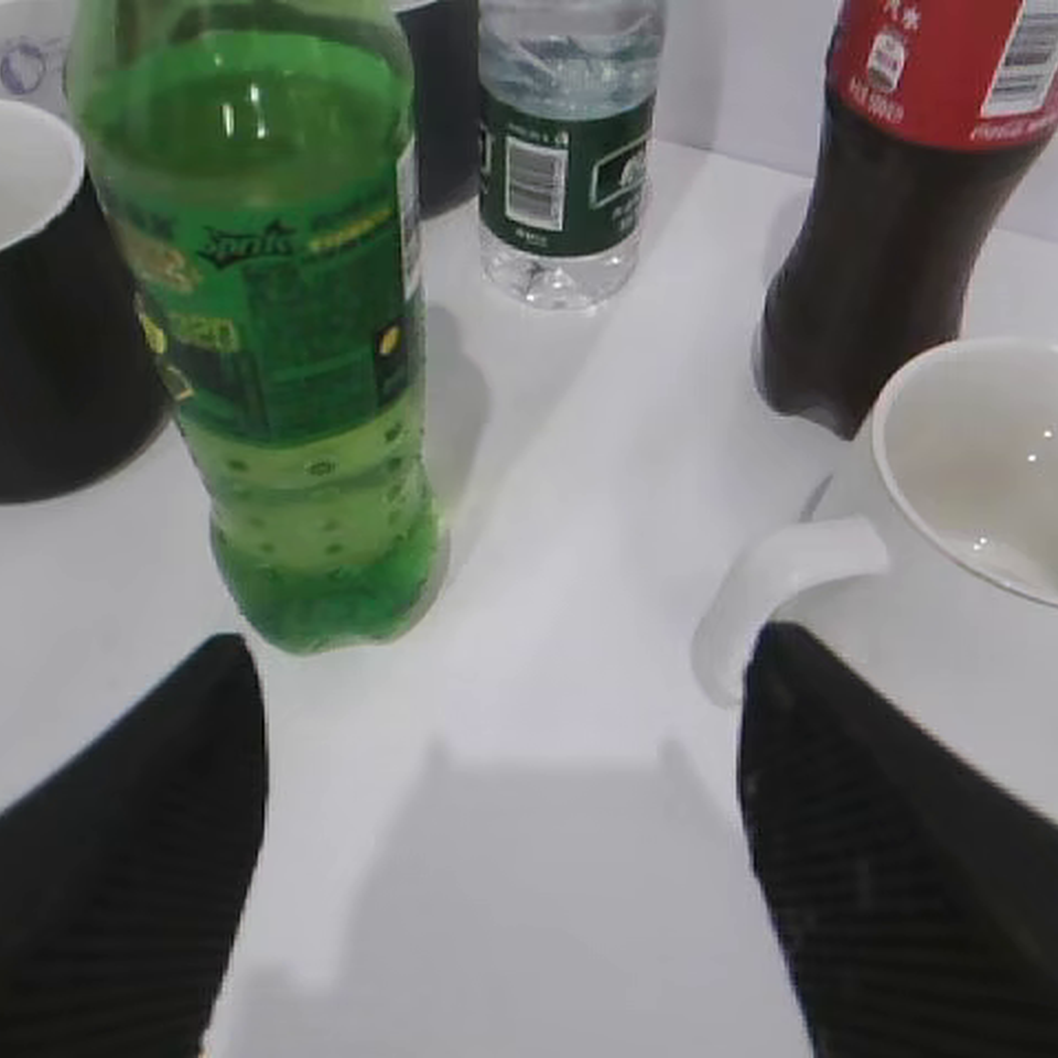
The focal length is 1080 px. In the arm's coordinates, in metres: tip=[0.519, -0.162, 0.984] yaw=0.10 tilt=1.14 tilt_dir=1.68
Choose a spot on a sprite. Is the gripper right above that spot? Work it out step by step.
Sprite: pixel (285, 333)
Where the gripper would land: (510, 1048)
Error right in the image: about -0.039 m
Error up in the image: about 0.089 m
Image right, in the arm's axes = (cos(yaw), sin(yaw)) = (cos(0.10), sin(0.10)) = (0.995, 0.100)
Image up, in the arm's axes = (-sin(yaw), cos(yaw)) = (-0.100, 0.995)
Move = error right * image right + error up * image up = -0.039 * (0.995, 0.100) + 0.089 * (-0.100, 0.995) = (-0.048, 0.085) m
Target = tip + move = (0.519, -0.162) + (-0.048, 0.085) = (0.471, -0.077) m
Length of the move = sqrt((-0.048)^2 + 0.085^2) = 0.098 m
Lined up (within 0.02 m)? 0.098 >= 0.02, so no
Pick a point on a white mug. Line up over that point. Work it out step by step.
White mug: pixel (1012, 541)
Where the gripper would land: (510, 1048)
Error right in the image: about 0.131 m
Error up in the image: about 0.110 m
Image right, in the arm's axes = (cos(yaw), sin(yaw)) = (cos(0.10), sin(0.10)) = (0.995, 0.100)
Image up, in the arm's axes = (-sin(yaw), cos(yaw)) = (-0.100, 0.995)
Move = error right * image right + error up * image up = 0.131 * (0.995, 0.100) + 0.110 * (-0.100, 0.995) = (0.119, 0.123) m
Target = tip + move = (0.519, -0.162) + (0.119, 0.123) = (0.638, -0.039) m
Length of the move = sqrt(0.119^2 + 0.123^2) = 0.171 m
Lined up before the move (within 0.02 m)? 0.171 >= 0.02, so no
